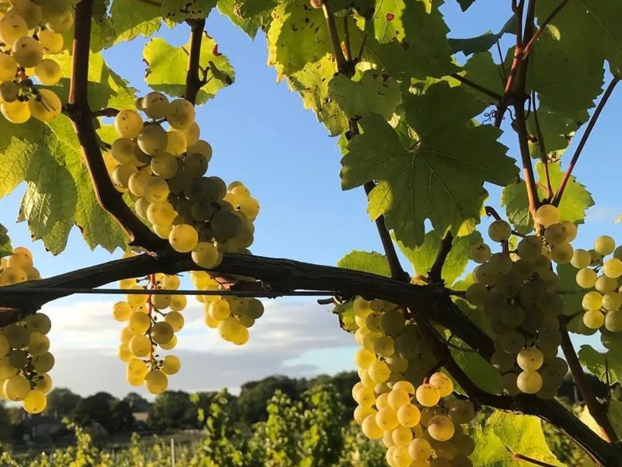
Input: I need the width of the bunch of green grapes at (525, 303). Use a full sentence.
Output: The bunch of green grapes at (525, 303) is roughly 7.4 cm across.
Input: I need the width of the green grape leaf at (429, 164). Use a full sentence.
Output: The green grape leaf at (429, 164) is roughly 13.3 cm across.
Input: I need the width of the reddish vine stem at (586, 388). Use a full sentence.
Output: The reddish vine stem at (586, 388) is roughly 0.9 cm across.
